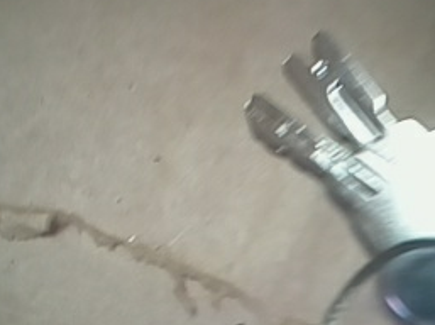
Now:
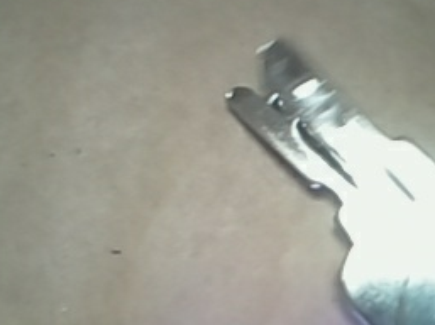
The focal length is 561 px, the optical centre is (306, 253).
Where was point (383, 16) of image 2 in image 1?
out of view
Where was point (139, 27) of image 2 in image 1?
out of view
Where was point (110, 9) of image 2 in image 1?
out of view
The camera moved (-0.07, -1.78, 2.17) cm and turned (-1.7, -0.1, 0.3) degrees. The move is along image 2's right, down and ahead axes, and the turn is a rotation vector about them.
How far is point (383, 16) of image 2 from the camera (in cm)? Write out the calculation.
Match in image 1: out of view, so can't triangulate
Depth ≈ 7.4 cm
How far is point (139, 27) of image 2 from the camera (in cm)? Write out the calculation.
Match in image 1: out of view, so can't triangulate
Depth ≈ 7.1 cm
